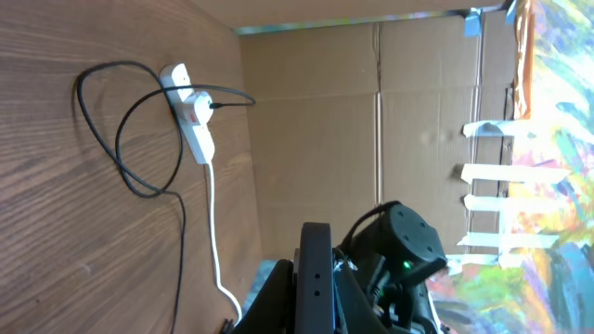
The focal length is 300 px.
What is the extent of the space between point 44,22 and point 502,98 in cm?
110.4

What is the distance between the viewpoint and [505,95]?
0.934 metres

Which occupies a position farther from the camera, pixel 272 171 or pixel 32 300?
pixel 272 171

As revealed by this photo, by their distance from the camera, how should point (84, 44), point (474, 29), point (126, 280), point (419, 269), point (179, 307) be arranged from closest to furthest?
point (419, 269) < point (84, 44) < point (126, 280) < point (179, 307) < point (474, 29)

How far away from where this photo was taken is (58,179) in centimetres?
31.7

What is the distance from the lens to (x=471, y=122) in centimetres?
96.5

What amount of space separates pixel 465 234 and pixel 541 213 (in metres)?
0.254

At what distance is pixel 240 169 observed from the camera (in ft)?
3.113

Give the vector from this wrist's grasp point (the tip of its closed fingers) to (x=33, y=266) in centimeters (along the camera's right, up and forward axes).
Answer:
(-25.4, -6.2, 19.3)

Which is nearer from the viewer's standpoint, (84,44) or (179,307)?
(84,44)

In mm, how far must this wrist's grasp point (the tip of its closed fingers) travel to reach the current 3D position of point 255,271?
1016

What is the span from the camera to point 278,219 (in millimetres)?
1128

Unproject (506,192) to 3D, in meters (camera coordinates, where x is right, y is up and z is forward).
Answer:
(0.706, -0.084, 1.011)

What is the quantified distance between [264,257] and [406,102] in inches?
30.14

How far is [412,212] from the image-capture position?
0.950ft

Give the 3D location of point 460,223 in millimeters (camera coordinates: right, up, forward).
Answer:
(574, -195, 1056)

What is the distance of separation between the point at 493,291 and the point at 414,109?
75.6 cm

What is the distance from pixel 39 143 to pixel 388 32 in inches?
36.17

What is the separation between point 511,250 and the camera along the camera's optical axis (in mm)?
1064

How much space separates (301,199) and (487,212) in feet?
2.134

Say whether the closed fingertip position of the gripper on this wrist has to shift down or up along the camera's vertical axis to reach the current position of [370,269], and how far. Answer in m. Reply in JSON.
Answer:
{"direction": "down", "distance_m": 0.055}

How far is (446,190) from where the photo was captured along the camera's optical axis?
3.386 ft

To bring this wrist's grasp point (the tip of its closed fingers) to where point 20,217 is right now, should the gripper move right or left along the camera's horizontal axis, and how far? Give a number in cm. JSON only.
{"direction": "left", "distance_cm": 25.7}

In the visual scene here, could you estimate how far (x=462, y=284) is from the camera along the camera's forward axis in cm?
112.0

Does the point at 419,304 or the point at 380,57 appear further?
the point at 380,57

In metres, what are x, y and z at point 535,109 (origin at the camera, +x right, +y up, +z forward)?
(0.745, 0.182, 0.936)

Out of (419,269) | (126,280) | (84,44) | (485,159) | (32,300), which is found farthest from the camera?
(485,159)
